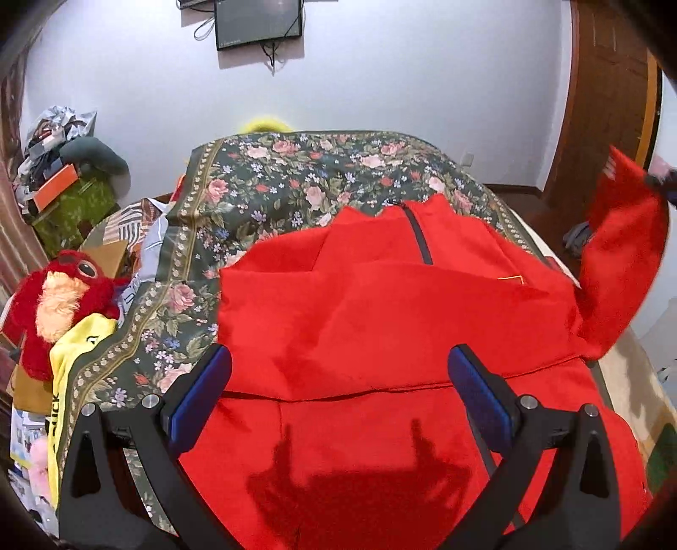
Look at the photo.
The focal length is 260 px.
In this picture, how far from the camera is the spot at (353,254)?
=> 34.1 centimeters.
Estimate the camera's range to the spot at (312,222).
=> 48.9 centimeters.
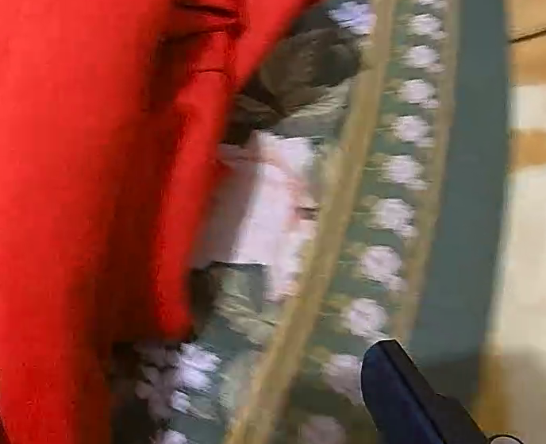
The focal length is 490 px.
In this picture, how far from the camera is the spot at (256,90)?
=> 19.2 centimeters.
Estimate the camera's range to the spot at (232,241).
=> 15.8 centimeters.
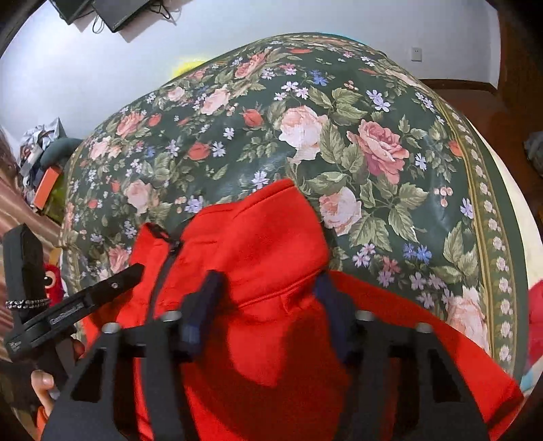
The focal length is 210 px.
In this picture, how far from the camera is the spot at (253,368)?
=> 7.5 centimeters.
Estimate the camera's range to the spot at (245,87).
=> 20.0 centimeters.
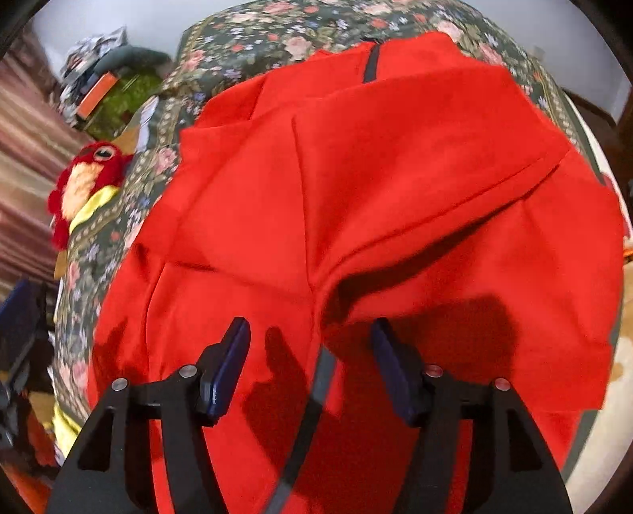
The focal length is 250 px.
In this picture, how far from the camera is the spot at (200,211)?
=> 20.2 centimeters.
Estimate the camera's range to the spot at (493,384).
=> 6.1 centimeters.
